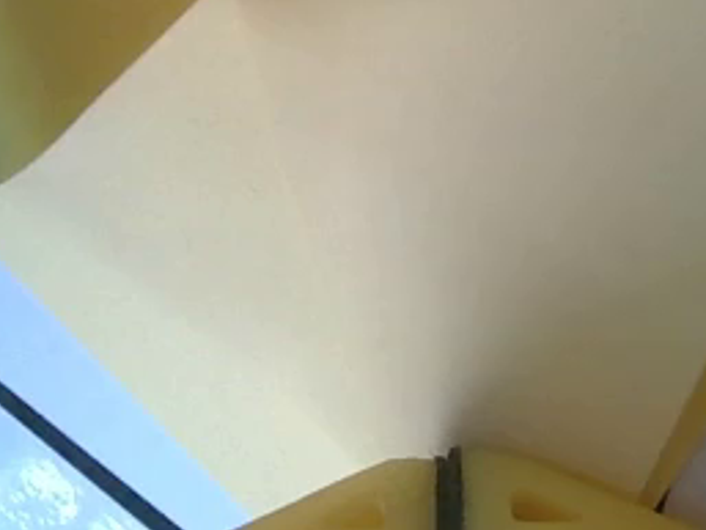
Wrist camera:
Estimate the camera's range to the spot at pixel column 179, row 4. Give it in centimetres.
The spot at pixel column 179, row 4 sits about 7.0 centimetres away.
Tell me the distance between the camera and the spot at pixel column 251, row 322. Give it in centimetres.
Its depth is about 11.0 centimetres.
Is the spot at pixel column 141, row 37 in excess of 3 centimetres from the lens?
yes
Between the spot at pixel column 657, row 286 and the spot at pixel column 177, row 111, which is further from where the shot was taken?
Probably the spot at pixel column 177, row 111.
What's the range from the camera to the spot at pixel column 179, row 267 in centimetres?
Approximately 11.5 centimetres.
